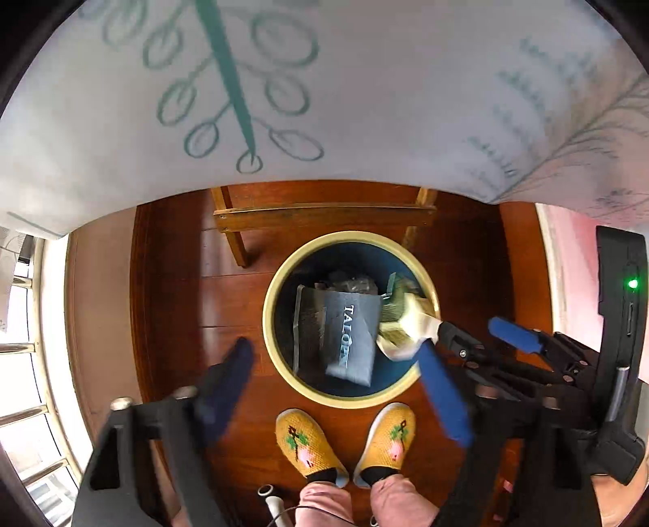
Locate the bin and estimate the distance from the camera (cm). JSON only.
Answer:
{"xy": [284, 366], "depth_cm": 30.4}

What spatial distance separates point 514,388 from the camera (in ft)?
0.27

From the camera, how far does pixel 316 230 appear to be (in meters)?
0.59

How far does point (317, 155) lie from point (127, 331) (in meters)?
0.61

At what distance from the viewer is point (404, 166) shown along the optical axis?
0.07 m

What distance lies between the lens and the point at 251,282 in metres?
0.56

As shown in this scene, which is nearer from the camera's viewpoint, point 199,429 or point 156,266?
point 199,429

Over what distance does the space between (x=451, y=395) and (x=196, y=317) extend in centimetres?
60.0

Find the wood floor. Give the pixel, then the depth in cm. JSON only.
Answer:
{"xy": [169, 291], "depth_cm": 53.7}

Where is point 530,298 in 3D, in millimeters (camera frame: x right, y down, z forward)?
(419, 44, 412)

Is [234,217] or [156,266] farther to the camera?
[156,266]

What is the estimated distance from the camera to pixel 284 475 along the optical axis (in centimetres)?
49.9

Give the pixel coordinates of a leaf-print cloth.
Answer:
[325, 93]

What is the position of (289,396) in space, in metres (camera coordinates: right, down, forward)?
(-0.105, 0.281, 0.535)

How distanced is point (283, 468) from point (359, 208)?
0.65m

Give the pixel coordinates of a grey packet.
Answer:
(348, 340)

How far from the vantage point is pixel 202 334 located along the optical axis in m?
0.54

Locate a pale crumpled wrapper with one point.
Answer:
[405,324]

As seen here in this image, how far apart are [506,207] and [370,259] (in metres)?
0.41

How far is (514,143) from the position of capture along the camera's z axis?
47mm

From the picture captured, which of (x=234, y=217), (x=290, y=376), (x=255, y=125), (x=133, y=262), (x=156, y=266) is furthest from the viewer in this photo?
(x=156, y=266)

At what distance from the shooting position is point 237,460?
0.50m
